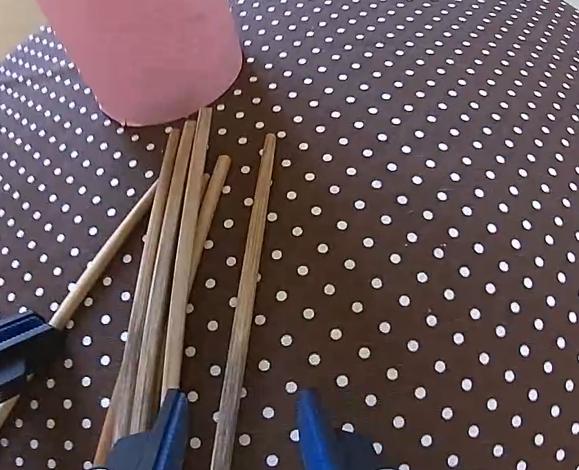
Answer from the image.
How far does the camera sit from point x=15, y=43, in inches?
28.3

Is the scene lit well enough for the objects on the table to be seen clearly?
Yes, the lighting is sufficient for the objects to be seen clearly.

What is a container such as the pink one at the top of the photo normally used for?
It is normally used for holding items or liquids.

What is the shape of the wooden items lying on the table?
They are long, thin and straight.

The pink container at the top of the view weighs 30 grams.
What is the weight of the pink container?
30 grams

